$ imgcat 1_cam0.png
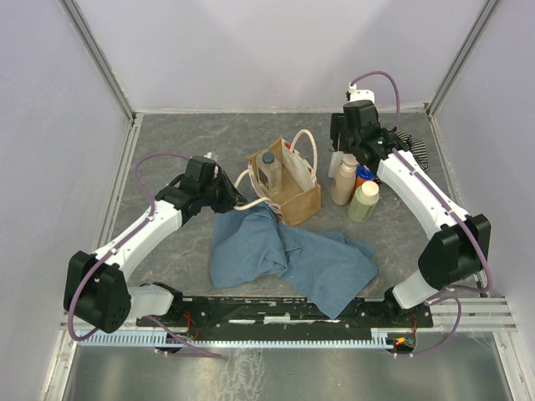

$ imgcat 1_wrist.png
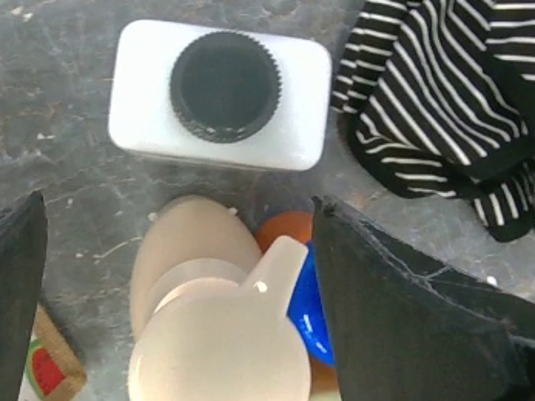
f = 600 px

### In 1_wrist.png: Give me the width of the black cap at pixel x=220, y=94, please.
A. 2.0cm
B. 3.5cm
B

